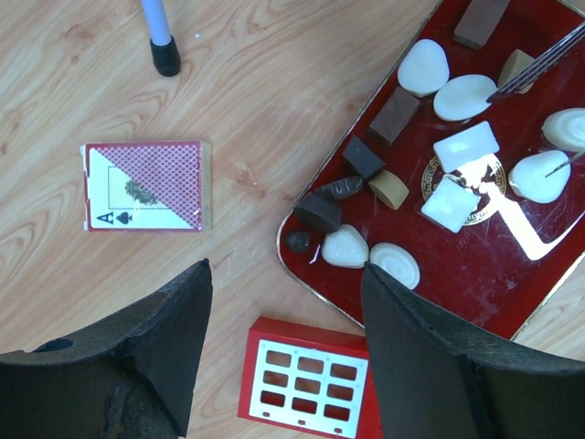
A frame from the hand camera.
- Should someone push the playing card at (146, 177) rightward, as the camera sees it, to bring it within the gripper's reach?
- yes
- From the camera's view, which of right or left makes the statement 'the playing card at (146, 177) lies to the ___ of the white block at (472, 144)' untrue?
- right
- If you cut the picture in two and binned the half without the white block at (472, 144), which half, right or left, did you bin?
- left
